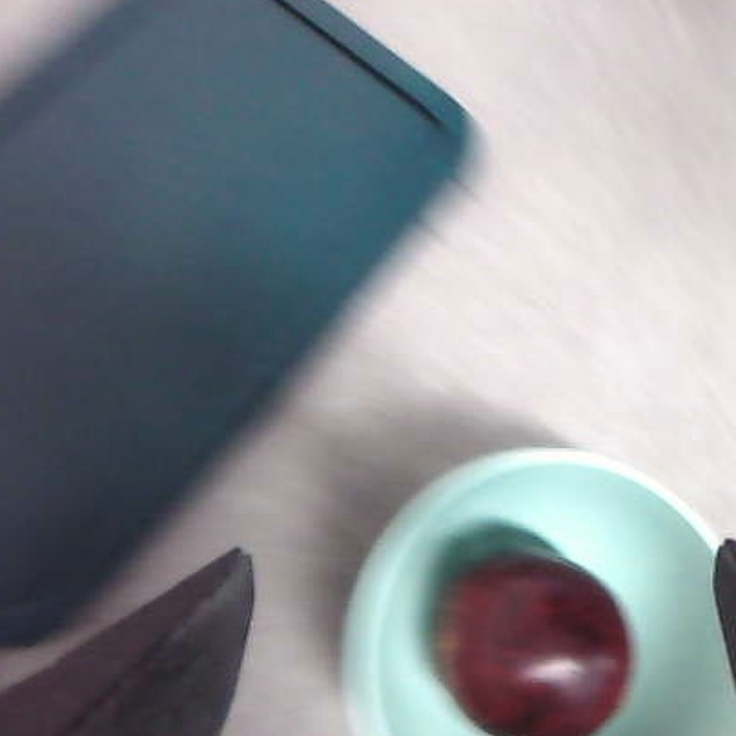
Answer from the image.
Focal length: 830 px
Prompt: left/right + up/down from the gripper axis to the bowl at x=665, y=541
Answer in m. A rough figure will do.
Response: 0.06 metres right; 0.08 metres down

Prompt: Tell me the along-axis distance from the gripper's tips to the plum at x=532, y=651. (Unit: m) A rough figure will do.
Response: 0.09 metres

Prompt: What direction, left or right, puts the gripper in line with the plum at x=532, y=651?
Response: Right

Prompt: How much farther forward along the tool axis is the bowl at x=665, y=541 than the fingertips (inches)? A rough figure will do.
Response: 5 inches

